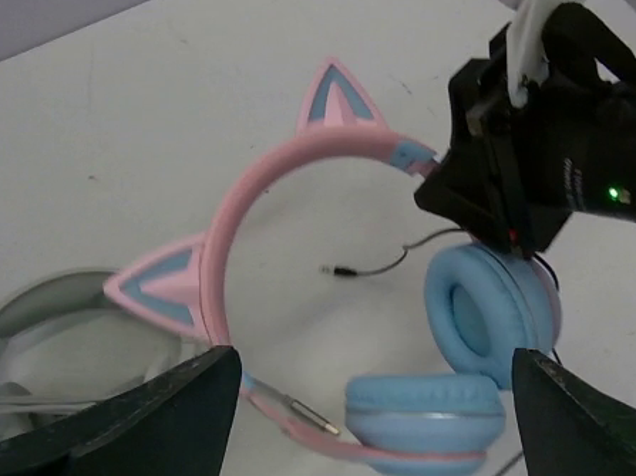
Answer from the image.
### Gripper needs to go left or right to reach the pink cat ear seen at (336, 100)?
left

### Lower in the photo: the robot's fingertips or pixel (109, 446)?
pixel (109, 446)

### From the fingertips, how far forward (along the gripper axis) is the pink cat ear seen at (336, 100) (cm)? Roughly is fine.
19 centimeters

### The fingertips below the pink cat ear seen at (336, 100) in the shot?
yes

